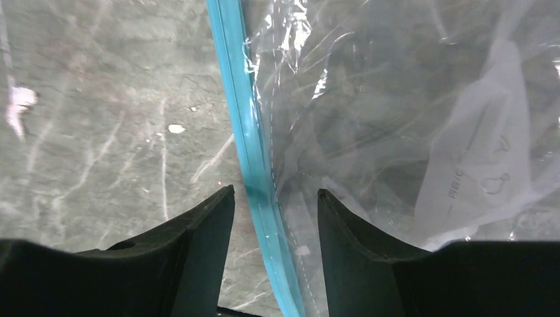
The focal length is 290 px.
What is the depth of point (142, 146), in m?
0.155
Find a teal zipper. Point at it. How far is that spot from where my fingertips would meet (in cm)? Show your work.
Where the fingertips would meet: pixel (274, 193), depth: about 14.9 cm
Teal zipper: pixel (263, 204), depth: about 16.4 cm
Forward = object depth - fingertip depth = 16.4 - 14.9 = 1.5 cm
Right of the fingertips: about -0.7 cm
Down from the fingertips: about 0.8 cm
Total distance = sqrt(forward^2 + right^2 + down^2) = sqrt(1.5^2 + (-0.7)^2 + 0.8^2) = 1.8 cm
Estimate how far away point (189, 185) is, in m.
0.165
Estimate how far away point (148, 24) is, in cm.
12.8
